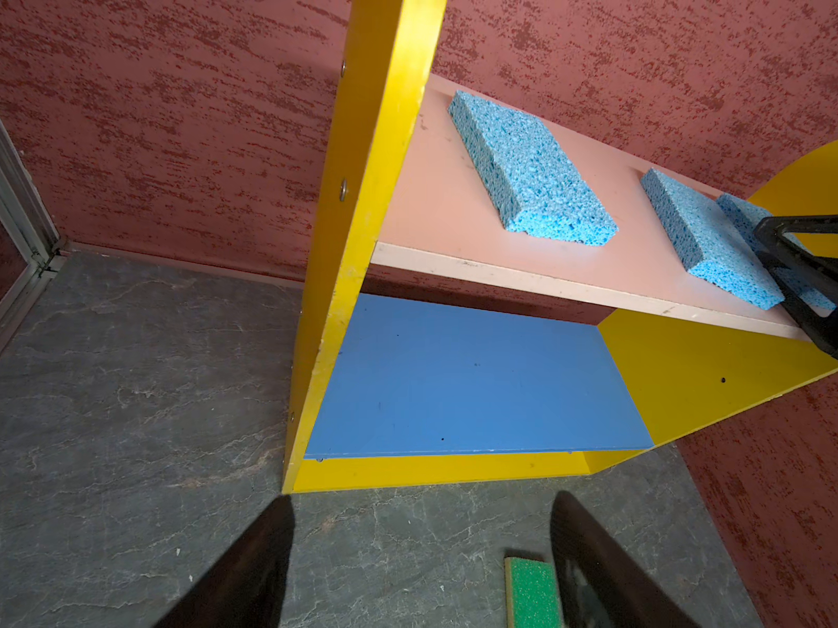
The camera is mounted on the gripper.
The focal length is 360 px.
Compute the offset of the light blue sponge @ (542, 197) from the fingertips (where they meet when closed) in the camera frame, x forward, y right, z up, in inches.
(4.1, 2.7, 4.4)

